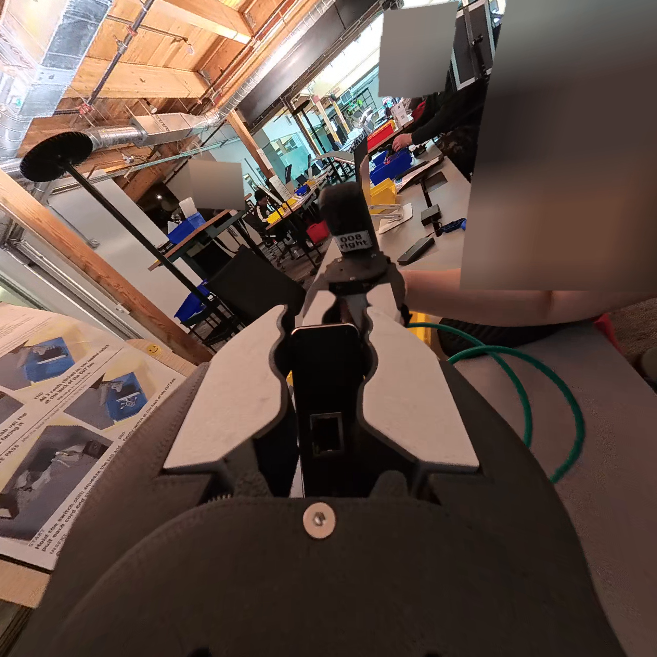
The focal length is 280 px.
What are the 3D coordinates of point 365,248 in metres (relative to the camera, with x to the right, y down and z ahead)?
(0.043, -0.093, 0.320)

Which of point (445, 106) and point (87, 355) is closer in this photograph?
point (87, 355)

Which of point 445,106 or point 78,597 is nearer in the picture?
point 78,597

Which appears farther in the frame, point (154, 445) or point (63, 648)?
point (154, 445)

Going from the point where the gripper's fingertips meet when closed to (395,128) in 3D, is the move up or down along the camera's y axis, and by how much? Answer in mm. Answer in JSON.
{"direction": "up", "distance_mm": 2442}

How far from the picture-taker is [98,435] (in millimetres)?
401

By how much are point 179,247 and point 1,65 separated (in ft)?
4.76

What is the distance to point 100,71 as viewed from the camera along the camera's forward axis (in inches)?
133.98

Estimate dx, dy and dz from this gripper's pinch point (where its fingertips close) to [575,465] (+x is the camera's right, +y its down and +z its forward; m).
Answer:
(0.263, 0.155, 0.150)

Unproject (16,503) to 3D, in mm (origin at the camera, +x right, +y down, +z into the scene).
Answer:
(-365, 205, 322)

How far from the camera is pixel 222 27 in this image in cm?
385.1

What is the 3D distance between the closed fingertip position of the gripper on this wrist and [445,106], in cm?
196.2

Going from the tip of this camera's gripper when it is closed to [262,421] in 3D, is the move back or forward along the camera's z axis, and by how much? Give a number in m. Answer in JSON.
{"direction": "back", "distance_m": 0.072}

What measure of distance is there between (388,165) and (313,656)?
2.20 meters

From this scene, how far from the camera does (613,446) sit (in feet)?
0.95

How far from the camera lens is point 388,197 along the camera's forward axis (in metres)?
1.50

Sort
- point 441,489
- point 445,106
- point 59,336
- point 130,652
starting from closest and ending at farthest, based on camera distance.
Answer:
1. point 130,652
2. point 441,489
3. point 59,336
4. point 445,106

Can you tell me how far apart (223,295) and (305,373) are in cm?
108.0

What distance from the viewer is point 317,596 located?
4.1cm

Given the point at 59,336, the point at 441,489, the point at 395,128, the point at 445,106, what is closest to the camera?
the point at 441,489

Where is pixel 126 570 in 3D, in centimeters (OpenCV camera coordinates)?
(-3.2, 3.9, 4.4)

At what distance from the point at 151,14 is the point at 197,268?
355.2 centimetres

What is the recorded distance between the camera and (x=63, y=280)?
12.508 feet

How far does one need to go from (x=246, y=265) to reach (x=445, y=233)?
883 millimetres

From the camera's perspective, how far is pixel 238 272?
1.25m

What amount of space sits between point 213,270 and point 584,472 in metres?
3.36

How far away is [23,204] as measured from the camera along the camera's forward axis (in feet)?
7.48
